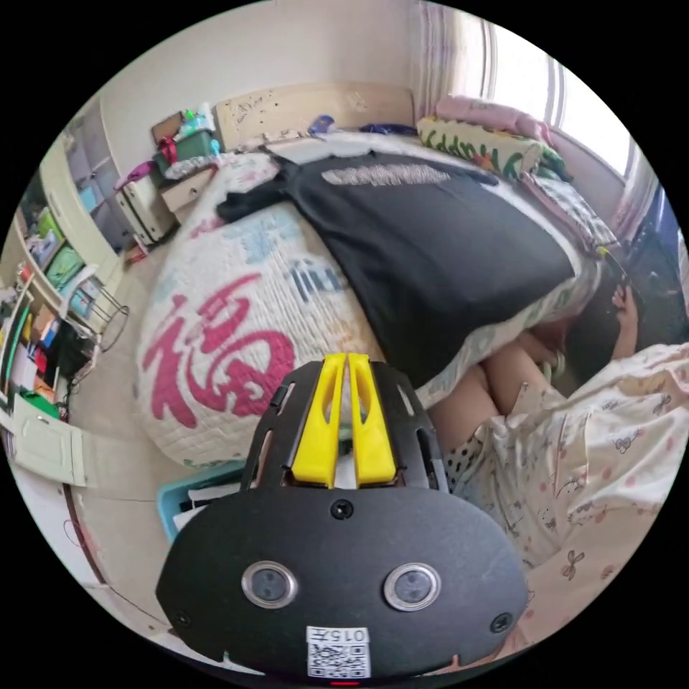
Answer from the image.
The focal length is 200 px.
Comparing the spot at x=438, y=212 with the spot at x=318, y=299, the nearer to the camera is the spot at x=318, y=299.
Of the spot at x=450, y=378 and the spot at x=345, y=284, nearest the camera position is the spot at x=345, y=284.
From the viewpoint of this photo, the spot at x=196, y=475 is 14.0 inches away.
